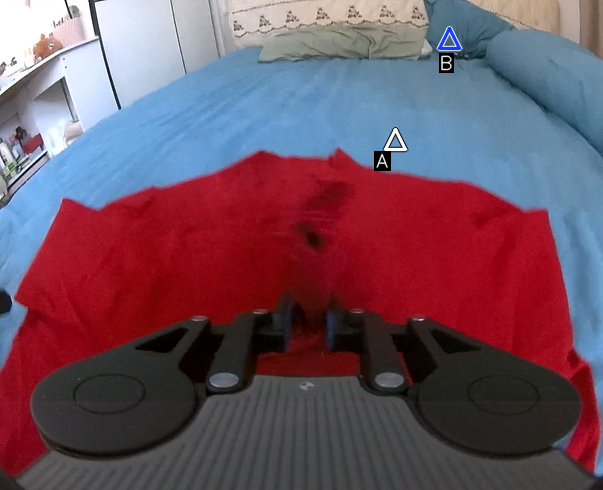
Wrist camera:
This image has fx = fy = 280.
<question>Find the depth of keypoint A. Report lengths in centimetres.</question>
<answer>31.2</answer>
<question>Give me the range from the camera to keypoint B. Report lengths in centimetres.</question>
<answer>81.4</answer>
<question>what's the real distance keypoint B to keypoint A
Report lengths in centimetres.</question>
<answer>98.6</answer>
